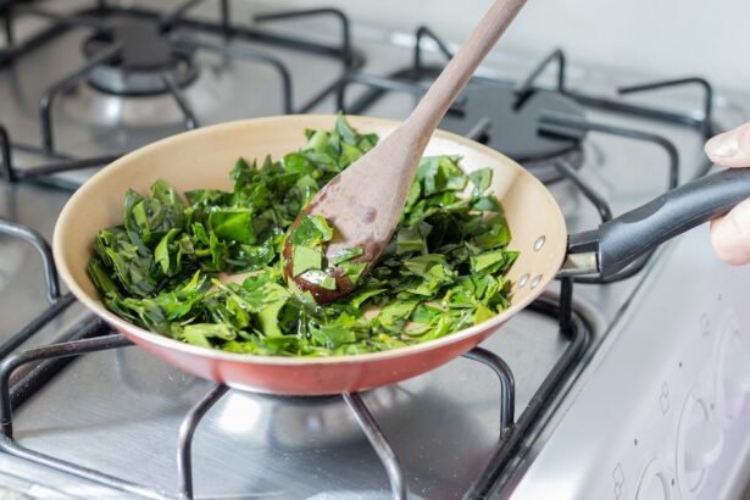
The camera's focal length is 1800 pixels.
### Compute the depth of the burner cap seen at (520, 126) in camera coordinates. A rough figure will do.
109 centimeters.

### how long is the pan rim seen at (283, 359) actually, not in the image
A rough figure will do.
23 centimeters.

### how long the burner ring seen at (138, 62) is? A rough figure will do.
7 centimeters.

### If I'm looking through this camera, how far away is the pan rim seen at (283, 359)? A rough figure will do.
79 centimeters.

